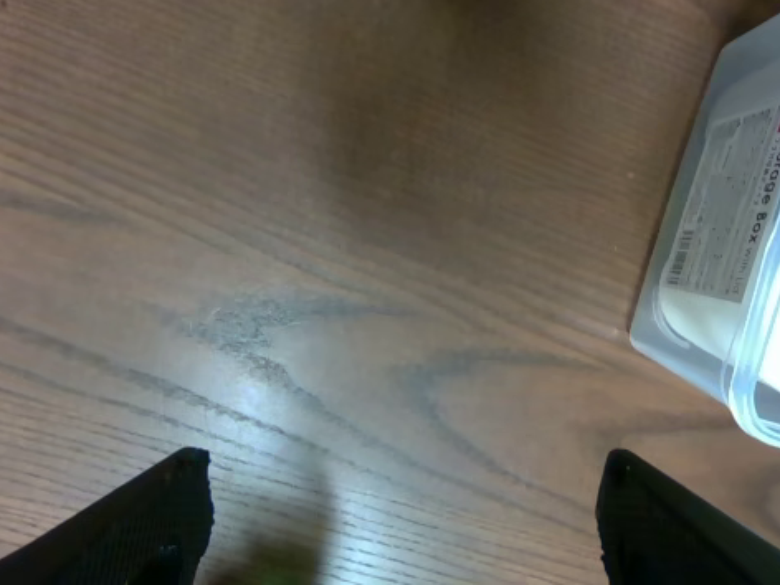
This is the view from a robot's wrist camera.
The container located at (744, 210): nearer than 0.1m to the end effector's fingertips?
No
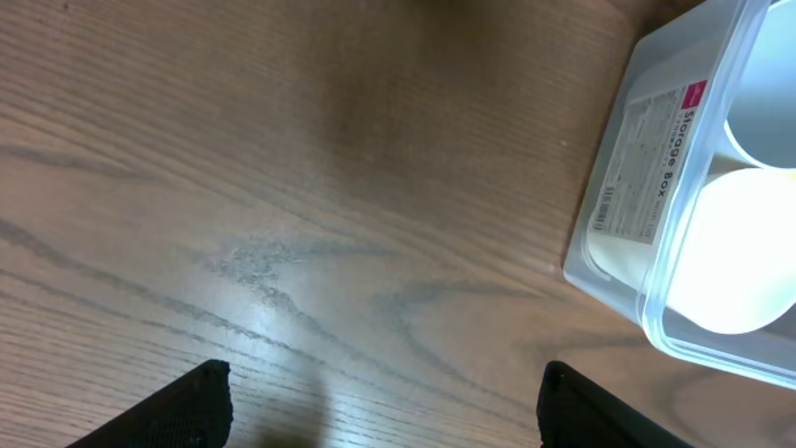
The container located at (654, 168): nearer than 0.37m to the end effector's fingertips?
Yes
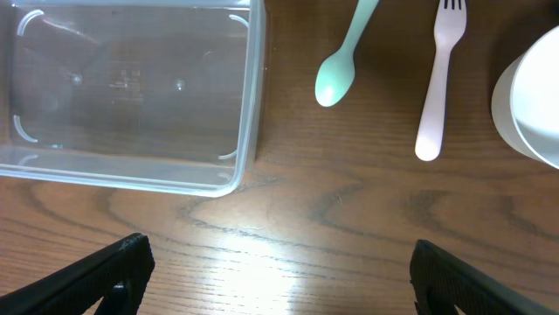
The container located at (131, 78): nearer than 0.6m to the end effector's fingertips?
Yes
